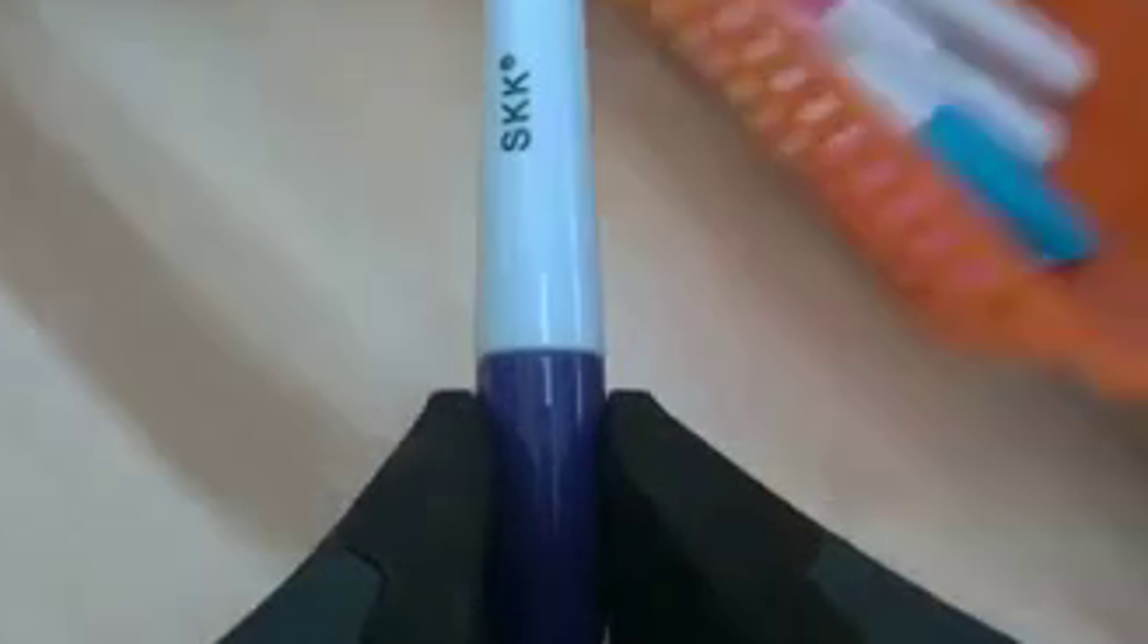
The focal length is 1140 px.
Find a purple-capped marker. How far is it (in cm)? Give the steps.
Position in the image: (540, 330)
Endpoints: (478, 338), (601, 332)
Span in pixels = sqrt((601 - 478)^2 + (338 - 332)^2) = 123 px
Real span ≈ 1.1 cm
Distance from the camera = focal length * real span / span in pixels = 1140 * 1.1 / 123 = 10.2 cm
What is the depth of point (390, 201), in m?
0.23
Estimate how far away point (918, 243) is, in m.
0.19
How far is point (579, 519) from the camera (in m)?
0.09
